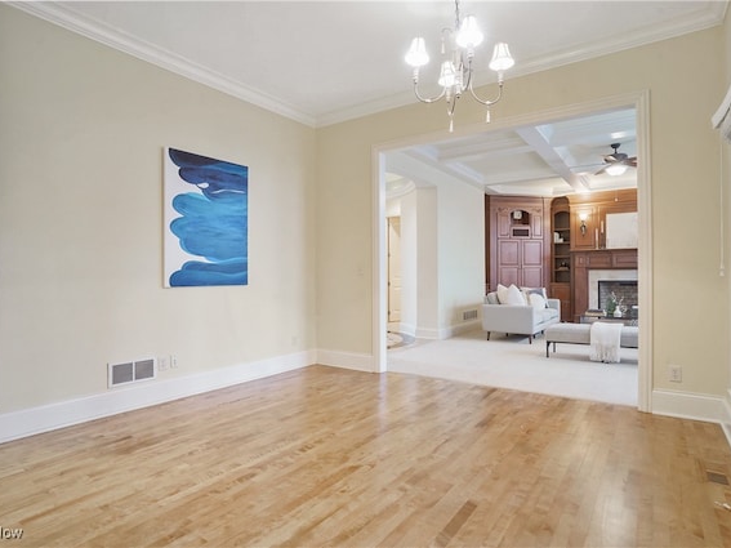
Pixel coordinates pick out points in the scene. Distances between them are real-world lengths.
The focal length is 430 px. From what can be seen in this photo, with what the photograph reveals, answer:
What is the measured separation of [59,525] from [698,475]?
3.18 metres

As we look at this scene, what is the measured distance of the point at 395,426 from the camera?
124 inches

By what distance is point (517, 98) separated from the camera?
13.0 ft

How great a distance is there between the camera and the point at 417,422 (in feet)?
10.6

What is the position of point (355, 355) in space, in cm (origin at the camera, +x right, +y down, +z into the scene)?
(-12, 95, 507)

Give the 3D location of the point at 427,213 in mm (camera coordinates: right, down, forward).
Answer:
(1077, -1055, 7536)

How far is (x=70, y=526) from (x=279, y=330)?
9.96 feet

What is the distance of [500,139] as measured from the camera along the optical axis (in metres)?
5.93

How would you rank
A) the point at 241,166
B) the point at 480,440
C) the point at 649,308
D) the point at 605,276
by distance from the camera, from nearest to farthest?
1. the point at 480,440
2. the point at 649,308
3. the point at 241,166
4. the point at 605,276

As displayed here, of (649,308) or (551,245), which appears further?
(551,245)

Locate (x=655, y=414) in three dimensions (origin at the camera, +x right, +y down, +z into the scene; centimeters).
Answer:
(222, 108, 333)

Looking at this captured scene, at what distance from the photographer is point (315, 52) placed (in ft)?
12.2

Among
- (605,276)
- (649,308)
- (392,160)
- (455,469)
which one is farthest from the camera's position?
(605,276)

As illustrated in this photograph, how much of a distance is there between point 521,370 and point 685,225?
2.29m

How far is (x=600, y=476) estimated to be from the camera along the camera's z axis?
7.68 feet

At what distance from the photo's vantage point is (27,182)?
2.95 meters

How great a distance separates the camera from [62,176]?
3.12 metres

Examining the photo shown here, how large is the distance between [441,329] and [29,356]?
576 centimetres

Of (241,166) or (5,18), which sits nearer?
(5,18)

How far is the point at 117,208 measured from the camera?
135 inches

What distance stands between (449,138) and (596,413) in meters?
2.83

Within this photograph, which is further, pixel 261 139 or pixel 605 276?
pixel 605 276

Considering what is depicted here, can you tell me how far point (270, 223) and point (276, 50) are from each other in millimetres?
1759
